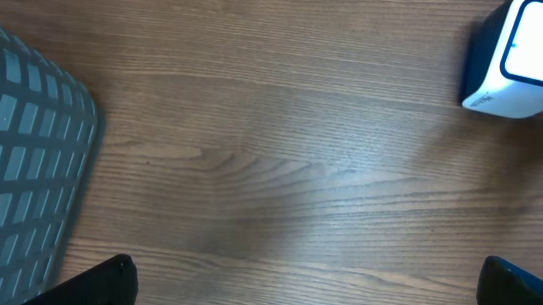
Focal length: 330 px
How far ahead of the fingertips is the grey plastic basket at (43, 125), measured along the gripper's pointing direction?
18.5 cm.
How far left or right should I steer the arm to line up with the grey plastic basket at (43, 125)?
Left: 22.0 cm.
